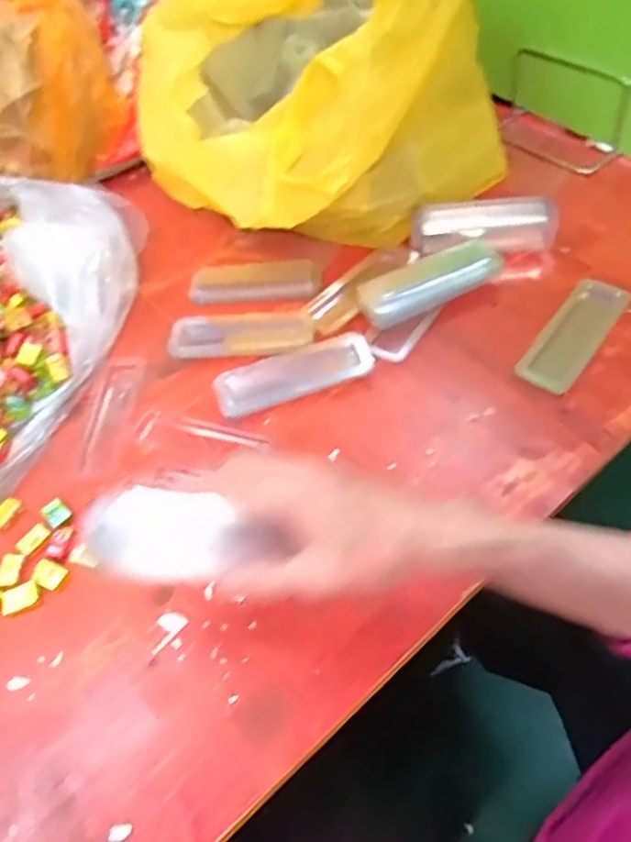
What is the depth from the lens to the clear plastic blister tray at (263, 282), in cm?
64.1
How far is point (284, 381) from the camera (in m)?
0.549
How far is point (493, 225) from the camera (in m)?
0.598
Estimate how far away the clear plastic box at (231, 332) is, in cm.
59.4
